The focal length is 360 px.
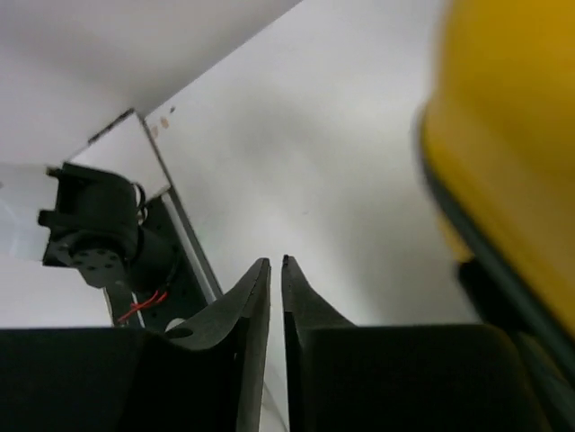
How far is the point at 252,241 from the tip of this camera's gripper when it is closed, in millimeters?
227

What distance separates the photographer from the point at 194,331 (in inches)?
2.89

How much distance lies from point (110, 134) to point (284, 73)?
29.2 centimetres

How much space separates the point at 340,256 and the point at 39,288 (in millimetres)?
393

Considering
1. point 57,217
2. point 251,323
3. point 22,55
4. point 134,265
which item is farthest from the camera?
point 22,55

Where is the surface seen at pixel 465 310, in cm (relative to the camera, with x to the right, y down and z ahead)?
(13.7, 7.1, 27.3)

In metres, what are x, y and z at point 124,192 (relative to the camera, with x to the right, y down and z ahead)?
(-0.149, -0.024, 0.320)

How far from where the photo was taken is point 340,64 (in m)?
0.445

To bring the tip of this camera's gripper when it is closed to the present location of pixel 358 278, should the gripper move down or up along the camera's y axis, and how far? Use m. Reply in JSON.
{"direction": "down", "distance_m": 0.034}

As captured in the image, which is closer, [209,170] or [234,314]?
[234,314]

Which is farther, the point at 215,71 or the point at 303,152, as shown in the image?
the point at 215,71

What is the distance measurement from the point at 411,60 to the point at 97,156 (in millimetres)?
465

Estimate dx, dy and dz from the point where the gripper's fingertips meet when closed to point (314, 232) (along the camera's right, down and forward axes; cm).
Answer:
(3.0, -0.5, 20.2)

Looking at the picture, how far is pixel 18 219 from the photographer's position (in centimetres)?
25.7

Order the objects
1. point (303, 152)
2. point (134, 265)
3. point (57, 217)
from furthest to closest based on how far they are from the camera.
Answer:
1. point (303, 152)
2. point (134, 265)
3. point (57, 217)

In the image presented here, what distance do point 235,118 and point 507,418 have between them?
47.4cm

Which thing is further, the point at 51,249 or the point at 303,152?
the point at 303,152

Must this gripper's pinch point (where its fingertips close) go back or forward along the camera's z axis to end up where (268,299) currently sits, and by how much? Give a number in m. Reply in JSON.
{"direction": "back", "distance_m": 0.051}

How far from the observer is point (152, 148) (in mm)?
503

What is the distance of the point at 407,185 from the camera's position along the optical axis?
33.7 cm

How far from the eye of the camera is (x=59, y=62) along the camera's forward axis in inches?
19.63

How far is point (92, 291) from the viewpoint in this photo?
16.54 inches

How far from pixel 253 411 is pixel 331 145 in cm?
34.5

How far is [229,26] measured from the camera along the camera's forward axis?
57.0 cm

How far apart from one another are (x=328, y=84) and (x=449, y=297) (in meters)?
0.287

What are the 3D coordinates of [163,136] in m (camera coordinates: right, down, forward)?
(-0.180, -0.118, 0.508)

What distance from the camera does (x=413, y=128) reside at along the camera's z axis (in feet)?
1.191
